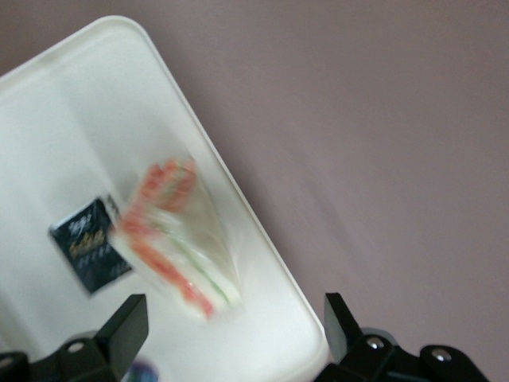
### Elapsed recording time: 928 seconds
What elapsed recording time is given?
928 seconds

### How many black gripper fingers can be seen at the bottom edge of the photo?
Two black gripper fingers can be seen.

### up or down, tool frame, gripper line to the sandwich at (x=179, y=238), how far
Give it in cm.
1.4 centimeters up

### Please estimate how far the tray at (x=71, y=120) lies ahead of the gripper tips along its pointing axis. Give it in cm.
About 14.5 centimeters

### Quick one: in the hand's frame, is the tray at (x=71, y=120) up or down from the tool line, and how far in cm?
10.2 centimeters up

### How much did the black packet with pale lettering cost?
The photo doesn't show a price, so I can't tell what the packet cost.

### How big is the gap between the gripper tips and the spot at (x=88, y=243) in cm?
About 17.4 centimeters

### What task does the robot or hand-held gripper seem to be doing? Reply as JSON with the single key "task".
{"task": "picking up or placing items in a white tray"}

